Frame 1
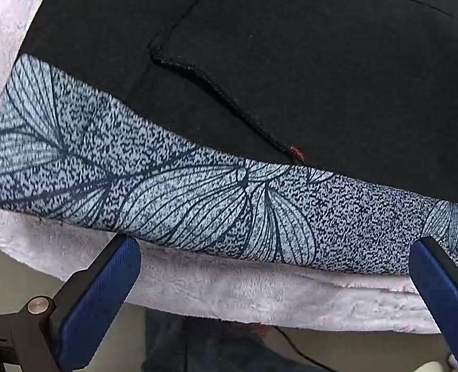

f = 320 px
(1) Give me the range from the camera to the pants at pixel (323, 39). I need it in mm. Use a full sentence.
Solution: In camera coordinates, the pants at pixel (323, 39) have a depth of 162 mm.
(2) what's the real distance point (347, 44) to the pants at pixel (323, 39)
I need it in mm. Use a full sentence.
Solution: The actual distance between point (347, 44) and the pants at pixel (323, 39) is close to 17 mm.
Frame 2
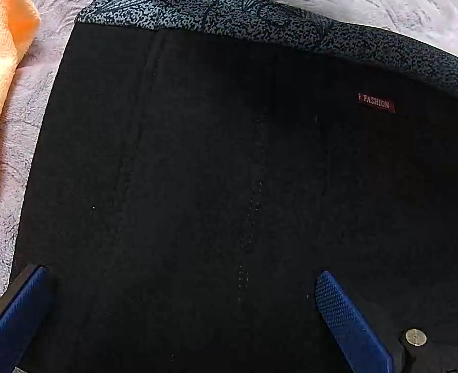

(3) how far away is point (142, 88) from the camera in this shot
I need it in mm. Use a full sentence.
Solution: The distance from the camera to point (142, 88) is 127 mm.
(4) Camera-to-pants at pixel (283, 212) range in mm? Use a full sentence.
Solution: The z-distance from the camera to the pants at pixel (283, 212) is 120 mm.
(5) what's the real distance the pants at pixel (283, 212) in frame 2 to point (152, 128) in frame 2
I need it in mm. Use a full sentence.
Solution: The direct distance between the pants at pixel (283, 212) in frame 2 and point (152, 128) in frame 2 works out to 61 mm.
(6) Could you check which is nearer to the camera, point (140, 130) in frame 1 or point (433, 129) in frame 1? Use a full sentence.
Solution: Of point (140, 130) in frame 1 and point (433, 129) in frame 1, the lower depth value goes to point (140, 130) in frame 1.
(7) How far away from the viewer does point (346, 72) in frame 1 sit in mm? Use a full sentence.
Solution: From where the picture was taken, point (346, 72) in frame 1 is about 164 mm away.
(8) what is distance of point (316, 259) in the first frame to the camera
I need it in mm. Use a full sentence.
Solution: From the lens, point (316, 259) in the first frame is about 146 mm away.
